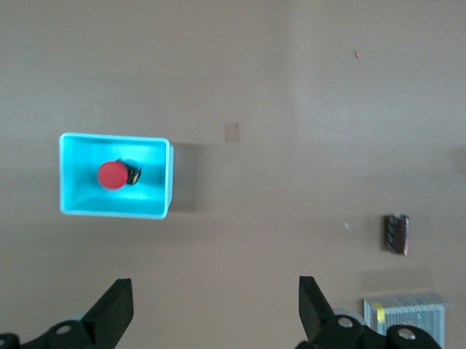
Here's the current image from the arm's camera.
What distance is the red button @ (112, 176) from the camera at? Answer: I'd say 36.7 centimetres.
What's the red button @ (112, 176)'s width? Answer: I'd say 3.8 centimetres.
